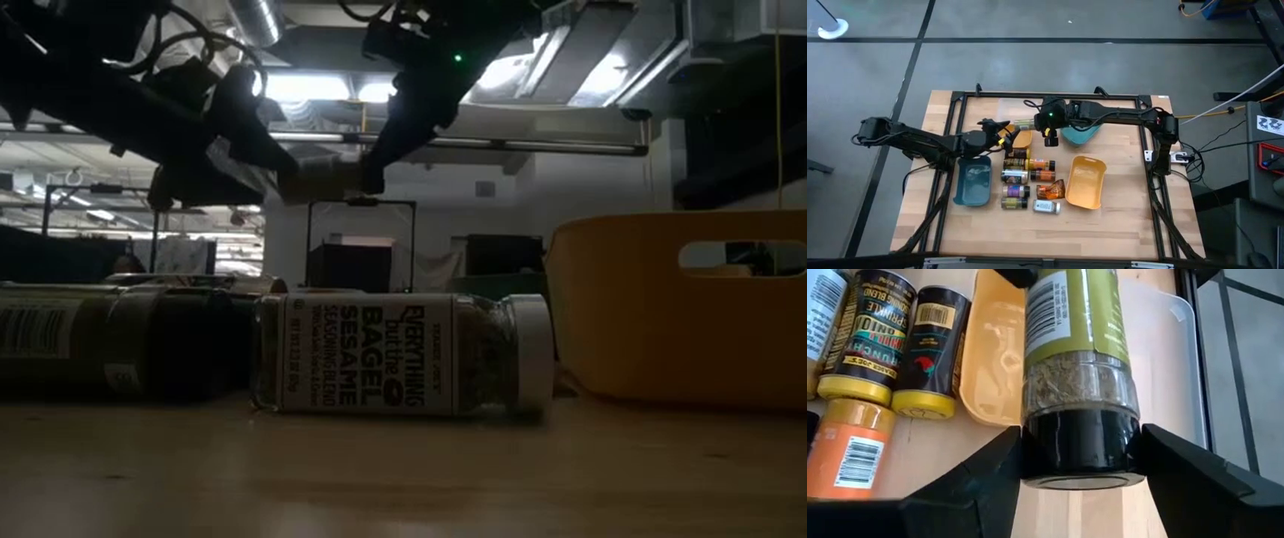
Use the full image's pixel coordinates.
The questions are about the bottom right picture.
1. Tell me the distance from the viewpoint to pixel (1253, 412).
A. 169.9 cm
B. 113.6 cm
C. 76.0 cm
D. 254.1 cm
A.
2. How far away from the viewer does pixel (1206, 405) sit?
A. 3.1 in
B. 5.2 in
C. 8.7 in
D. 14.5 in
D.
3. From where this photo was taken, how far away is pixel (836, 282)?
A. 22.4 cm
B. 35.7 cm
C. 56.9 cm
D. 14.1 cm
A.
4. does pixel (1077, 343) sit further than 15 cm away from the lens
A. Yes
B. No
B.
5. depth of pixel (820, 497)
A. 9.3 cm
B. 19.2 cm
B.
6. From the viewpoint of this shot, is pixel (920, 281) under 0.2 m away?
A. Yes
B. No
B.
